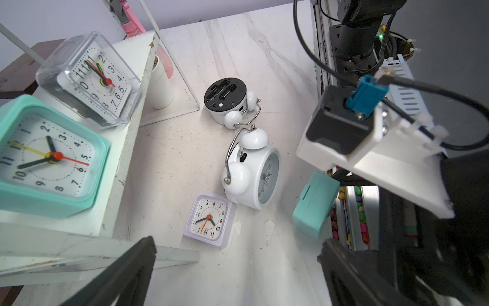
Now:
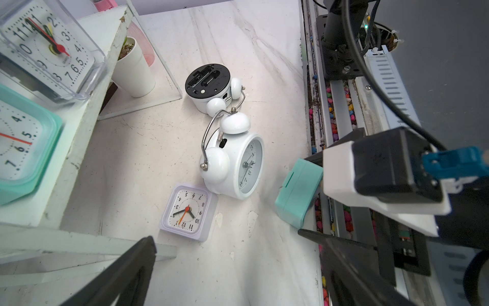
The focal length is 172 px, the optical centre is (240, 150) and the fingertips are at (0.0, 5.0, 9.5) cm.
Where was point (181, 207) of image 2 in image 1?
[203, 215]
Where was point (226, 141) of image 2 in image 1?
[246, 155]
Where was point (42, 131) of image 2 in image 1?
[95, 153]
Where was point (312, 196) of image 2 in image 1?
[329, 207]
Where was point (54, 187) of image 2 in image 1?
[108, 202]
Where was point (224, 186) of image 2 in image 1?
[244, 197]
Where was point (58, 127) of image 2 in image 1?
[106, 148]
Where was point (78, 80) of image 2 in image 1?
[120, 106]
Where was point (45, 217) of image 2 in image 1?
[103, 228]
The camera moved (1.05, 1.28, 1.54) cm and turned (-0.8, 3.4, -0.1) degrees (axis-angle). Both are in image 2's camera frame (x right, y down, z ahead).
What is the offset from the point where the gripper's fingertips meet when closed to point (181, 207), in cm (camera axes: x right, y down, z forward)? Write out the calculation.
Same point in image 1: (203, 215)
Lens distortion: small
With the camera's turn undone = (203, 215) rotated by (0.8, -3.4, 0.1) degrees = (192, 213)
Parallax in x = 192 − 181 = 11 px
Pixels from centre = 192 − 240 = -48 px
Depth = (focal length × move right − pixels from centre × move ahead) / parallax = (172 × 1.05 − (-48) × 1.54) / 11 = (180.6 − (-73.92)) / 11 = 254.52 / 11 = 23.1 cm
Right of the camera ≈ -8.0 cm
Down from the camera ≈ 7.2 cm
Offset = (right, down, depth) − fingertips = (-8.0, 7.2, 23.1) − (0.0, 5.0, 9.5) = (-8.0, 2.2, 13.6) cm
Between the fingers? no
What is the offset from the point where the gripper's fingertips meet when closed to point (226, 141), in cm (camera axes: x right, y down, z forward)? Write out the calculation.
Same point in image 1: (246, 155)
Lens distortion: small, but non-square pixels can throw off triangulation
Depth by eye ≈ 19.8 cm
Right of the camera = (x − centre x) × depth / focal length = (226 − 240) × 19.8 / 172 = -1.6 cm
Down from the camera = (y − centre y) × depth / focal length = (141 − 150) × 19.8 / 172 = -1.0 cm
Offset = (right, down, depth) − fingertips = (-1.6, -1.0, 19.8) − (0.0, 5.0, 9.5) = (-1.6, -6.0, 10.3) cm
Between the fingers? no
